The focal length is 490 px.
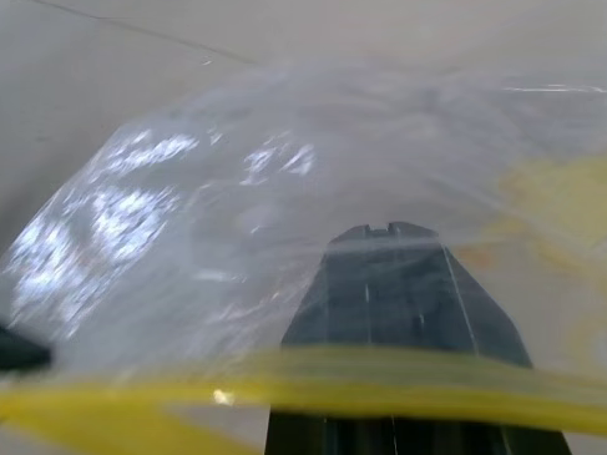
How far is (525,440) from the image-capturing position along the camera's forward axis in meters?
0.061

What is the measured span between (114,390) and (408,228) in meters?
0.057

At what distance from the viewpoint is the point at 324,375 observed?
0.074 m

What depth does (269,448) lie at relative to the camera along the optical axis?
6.7 cm

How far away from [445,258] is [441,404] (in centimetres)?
2.4

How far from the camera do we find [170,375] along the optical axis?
0.086m

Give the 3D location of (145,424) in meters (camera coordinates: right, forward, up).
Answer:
(-0.025, 0.083, -0.032)

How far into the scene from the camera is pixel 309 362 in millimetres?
75

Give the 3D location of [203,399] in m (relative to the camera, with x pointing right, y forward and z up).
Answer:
(-0.016, 0.080, -0.027)

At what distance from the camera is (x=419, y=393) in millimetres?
70

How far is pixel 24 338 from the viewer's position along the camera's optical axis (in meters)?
0.127

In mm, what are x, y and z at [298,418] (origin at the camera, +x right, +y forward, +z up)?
(-1, 71, -27)

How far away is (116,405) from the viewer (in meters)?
0.083

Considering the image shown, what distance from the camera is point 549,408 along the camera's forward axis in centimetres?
6.4
